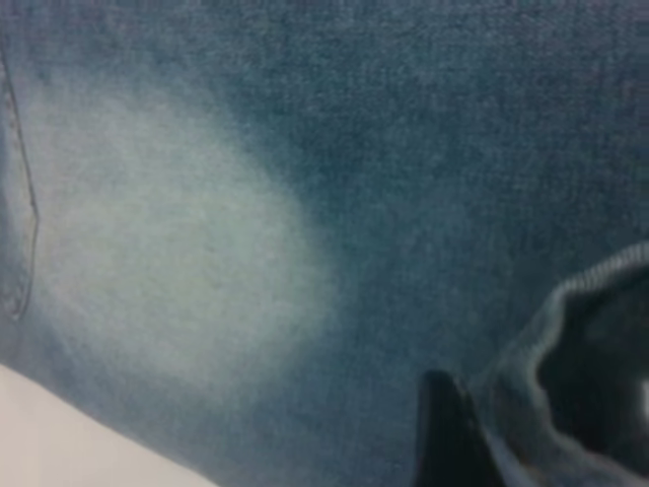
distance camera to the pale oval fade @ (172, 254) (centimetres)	20.4
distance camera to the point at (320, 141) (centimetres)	17.0
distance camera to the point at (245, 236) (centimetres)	18.8
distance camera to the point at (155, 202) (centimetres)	20.4
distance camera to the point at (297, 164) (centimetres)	17.5
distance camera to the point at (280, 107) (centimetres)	17.3
